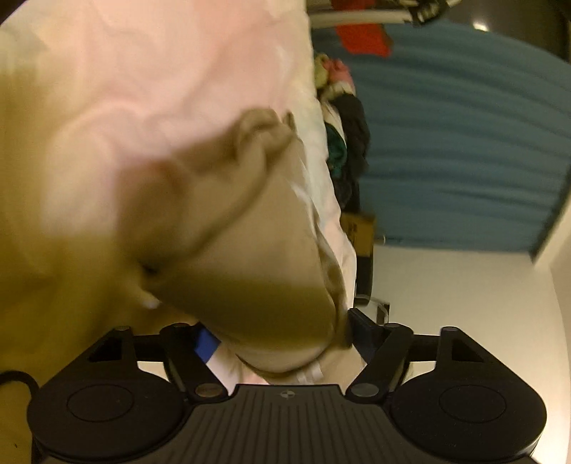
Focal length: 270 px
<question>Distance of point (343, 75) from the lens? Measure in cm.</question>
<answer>Roughly 102.8 centimetres from the viewpoint.</answer>
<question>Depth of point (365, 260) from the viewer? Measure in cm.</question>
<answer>Roughly 188.2 centimetres.</answer>
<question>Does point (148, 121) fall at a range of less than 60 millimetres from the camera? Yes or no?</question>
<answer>No.</answer>
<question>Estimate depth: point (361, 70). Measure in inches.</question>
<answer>Estimated at 45.9 inches.</answer>
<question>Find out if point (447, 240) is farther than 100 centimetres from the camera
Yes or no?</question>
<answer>Yes.</answer>
